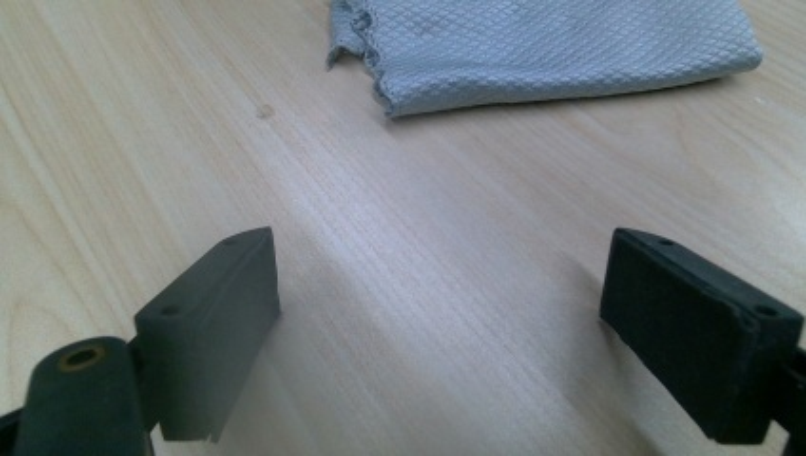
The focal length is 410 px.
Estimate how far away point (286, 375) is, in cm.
9.4
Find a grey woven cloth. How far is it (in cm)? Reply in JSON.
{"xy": [455, 52], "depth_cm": 14.3}
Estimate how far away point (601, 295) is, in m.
0.100
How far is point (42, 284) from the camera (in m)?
0.106
